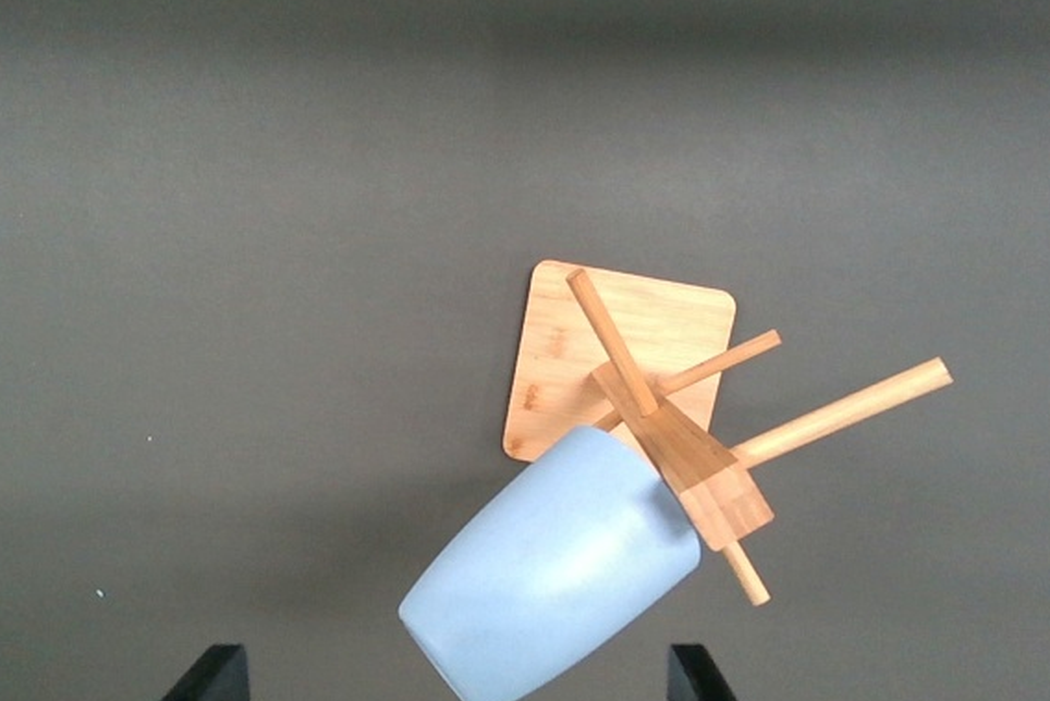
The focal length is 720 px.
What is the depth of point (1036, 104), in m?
0.533
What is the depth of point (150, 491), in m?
0.614
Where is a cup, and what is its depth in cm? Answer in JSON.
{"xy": [586, 539], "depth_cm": 26.6}
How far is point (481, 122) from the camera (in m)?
0.551
